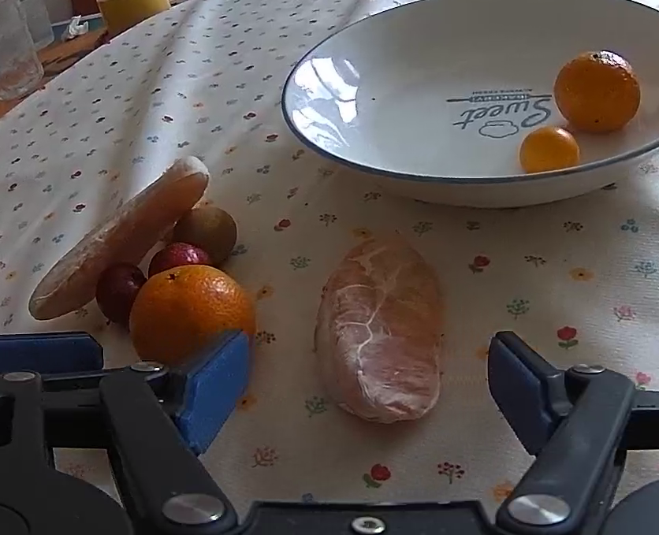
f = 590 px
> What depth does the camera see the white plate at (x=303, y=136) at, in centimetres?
23.4 cm
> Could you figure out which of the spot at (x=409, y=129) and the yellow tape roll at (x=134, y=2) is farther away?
the yellow tape roll at (x=134, y=2)
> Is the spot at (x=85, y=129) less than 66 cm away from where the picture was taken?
yes
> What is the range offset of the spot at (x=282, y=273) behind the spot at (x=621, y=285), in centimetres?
4.8 cm
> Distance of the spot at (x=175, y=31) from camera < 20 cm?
no
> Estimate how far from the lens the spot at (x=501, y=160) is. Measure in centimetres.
24.6 cm
